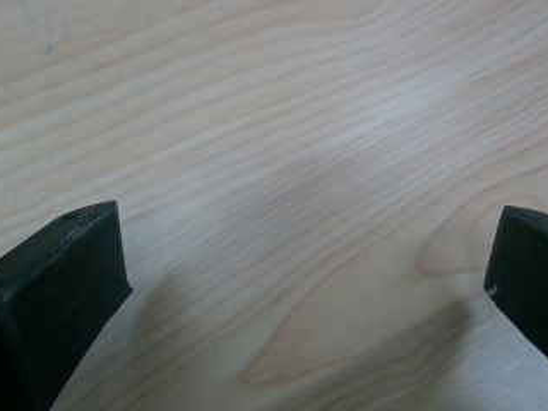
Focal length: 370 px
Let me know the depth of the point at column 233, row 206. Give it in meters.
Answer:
0.115 meters
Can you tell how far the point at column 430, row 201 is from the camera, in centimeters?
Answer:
11.5 centimeters
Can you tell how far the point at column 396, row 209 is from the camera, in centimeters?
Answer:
11.4 centimeters
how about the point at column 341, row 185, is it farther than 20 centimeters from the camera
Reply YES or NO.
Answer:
NO
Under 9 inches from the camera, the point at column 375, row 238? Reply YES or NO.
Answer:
YES
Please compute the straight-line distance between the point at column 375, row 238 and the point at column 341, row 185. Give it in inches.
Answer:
0.8 inches
